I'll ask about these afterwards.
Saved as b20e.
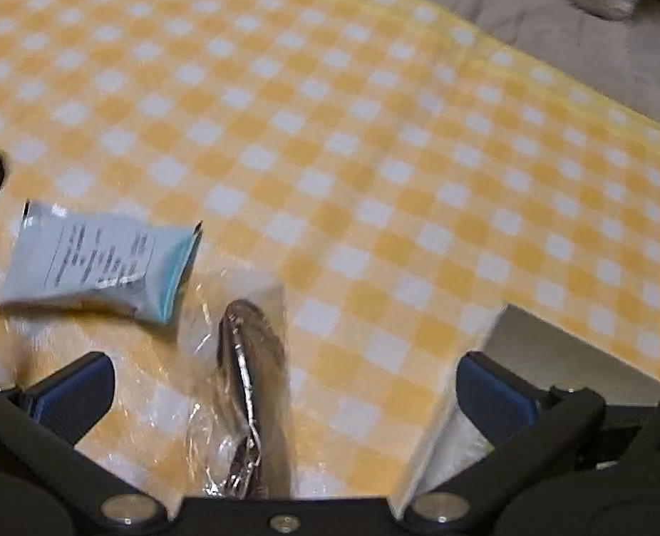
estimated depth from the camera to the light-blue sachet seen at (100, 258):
0.249 meters.
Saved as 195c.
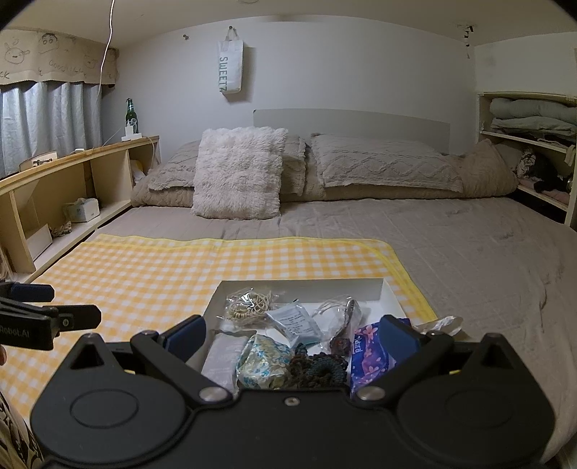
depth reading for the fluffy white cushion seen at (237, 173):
0.961 meters.
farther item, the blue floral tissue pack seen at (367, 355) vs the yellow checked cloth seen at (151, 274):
The yellow checked cloth.
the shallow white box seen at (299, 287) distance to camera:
0.518 meters.
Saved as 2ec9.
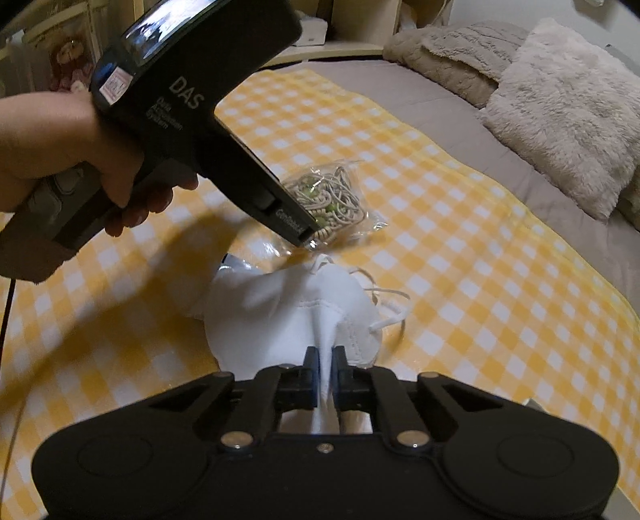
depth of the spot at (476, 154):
0.450 meters.
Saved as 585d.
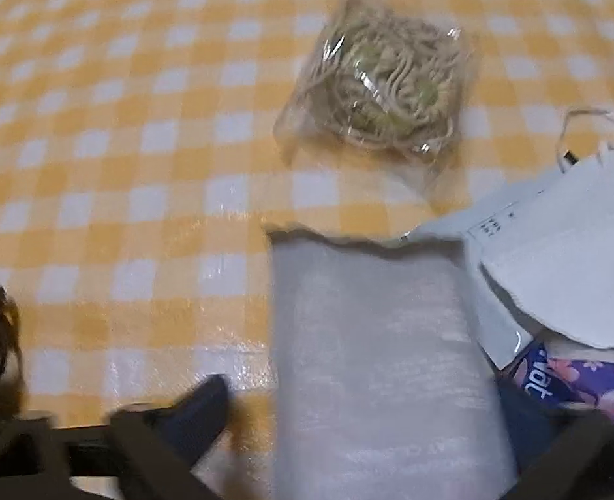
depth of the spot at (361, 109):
0.208 meters.
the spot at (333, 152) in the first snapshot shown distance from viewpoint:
0.338 meters.
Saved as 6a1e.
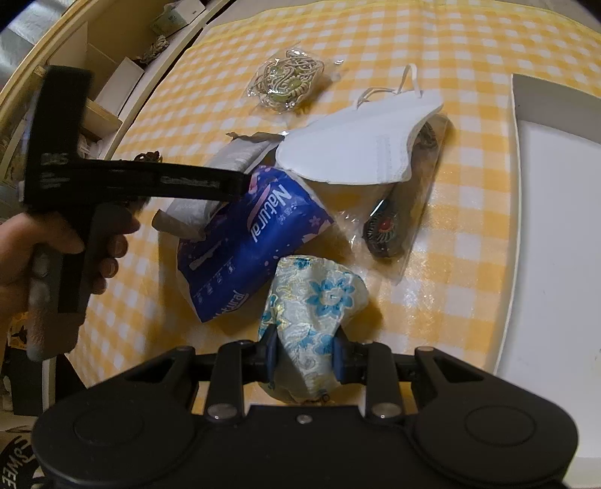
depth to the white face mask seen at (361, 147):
0.186 meters.
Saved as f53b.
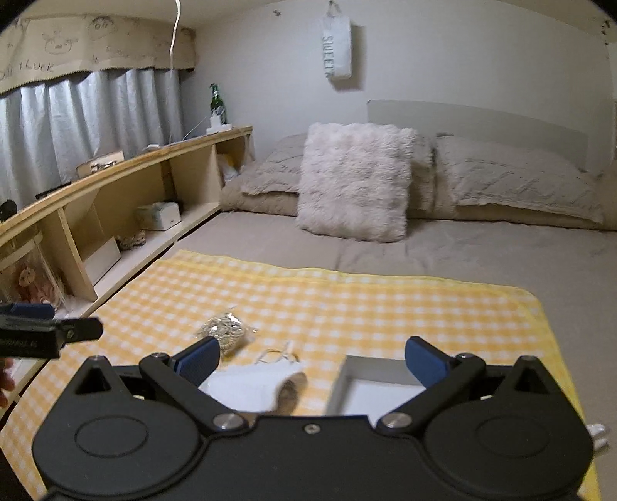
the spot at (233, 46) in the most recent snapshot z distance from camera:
1.088 meters.
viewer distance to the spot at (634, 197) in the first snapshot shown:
0.365 meters.
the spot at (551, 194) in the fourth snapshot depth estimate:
0.191 meters.
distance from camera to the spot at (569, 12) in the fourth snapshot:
0.265 meters.
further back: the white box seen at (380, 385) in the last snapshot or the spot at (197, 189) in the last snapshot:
The spot at (197, 189) in the last snapshot.
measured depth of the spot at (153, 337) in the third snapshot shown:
0.194 meters.
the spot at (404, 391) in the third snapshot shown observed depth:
0.076 meters.
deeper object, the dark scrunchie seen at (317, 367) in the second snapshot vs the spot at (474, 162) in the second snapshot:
The spot at (474, 162) in the second snapshot.
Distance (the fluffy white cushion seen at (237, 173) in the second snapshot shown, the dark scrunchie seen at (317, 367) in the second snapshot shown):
0.820 meters.
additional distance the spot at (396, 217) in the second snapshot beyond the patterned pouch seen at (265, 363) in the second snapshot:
0.629 meters.
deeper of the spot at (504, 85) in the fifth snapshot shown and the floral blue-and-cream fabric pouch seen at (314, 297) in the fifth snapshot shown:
The spot at (504, 85) in the fifth snapshot shown.
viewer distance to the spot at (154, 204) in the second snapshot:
1.106 meters.
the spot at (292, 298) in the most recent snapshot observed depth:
0.634 meters.
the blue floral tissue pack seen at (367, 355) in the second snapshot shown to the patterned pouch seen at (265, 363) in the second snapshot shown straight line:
0.137 meters.
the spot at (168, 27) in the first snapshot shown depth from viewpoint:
0.369 meters.
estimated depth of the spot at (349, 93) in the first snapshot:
0.370 meters.
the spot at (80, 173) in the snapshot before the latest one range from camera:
0.109 meters.
